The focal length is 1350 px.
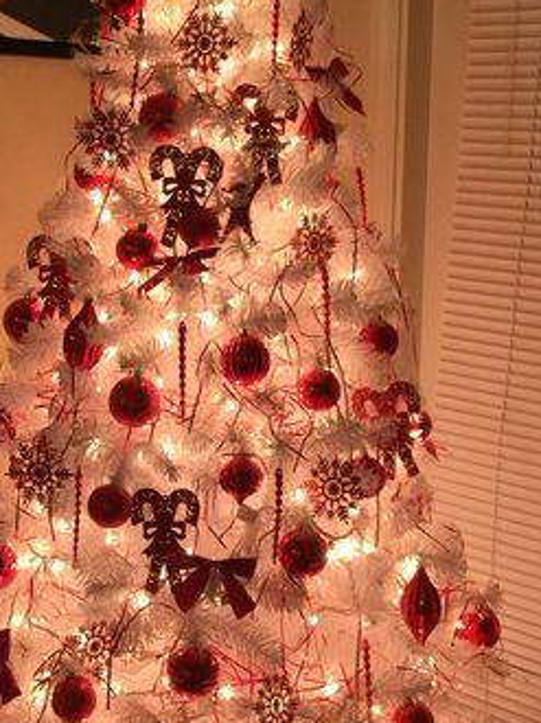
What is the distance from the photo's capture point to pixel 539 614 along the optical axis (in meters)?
2.62

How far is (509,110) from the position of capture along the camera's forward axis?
260 cm

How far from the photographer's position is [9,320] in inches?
82.3

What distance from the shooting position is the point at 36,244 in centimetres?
207

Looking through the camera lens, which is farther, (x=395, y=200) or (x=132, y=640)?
(x=395, y=200)

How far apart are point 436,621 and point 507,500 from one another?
657mm

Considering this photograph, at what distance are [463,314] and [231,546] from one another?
85cm

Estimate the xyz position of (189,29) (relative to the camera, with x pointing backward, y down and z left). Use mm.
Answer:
(-1977, -484, 119)

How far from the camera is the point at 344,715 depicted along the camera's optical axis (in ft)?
6.65

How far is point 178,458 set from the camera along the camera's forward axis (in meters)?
1.99

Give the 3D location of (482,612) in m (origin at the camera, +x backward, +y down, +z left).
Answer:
(-2.21, 0.41, -0.34)

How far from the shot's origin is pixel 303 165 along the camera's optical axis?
2.01 m

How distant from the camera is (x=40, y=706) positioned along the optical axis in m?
2.05

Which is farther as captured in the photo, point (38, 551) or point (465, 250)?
point (465, 250)

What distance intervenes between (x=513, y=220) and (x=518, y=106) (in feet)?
0.70

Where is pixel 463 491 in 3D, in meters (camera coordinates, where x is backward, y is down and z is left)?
(-2.73, 0.26, -0.39)

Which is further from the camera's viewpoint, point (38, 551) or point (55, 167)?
point (55, 167)

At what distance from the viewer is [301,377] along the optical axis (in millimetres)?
2007

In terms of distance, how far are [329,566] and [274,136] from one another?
0.66 meters

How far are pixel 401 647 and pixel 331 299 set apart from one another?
55 cm

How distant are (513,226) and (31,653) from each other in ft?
3.99
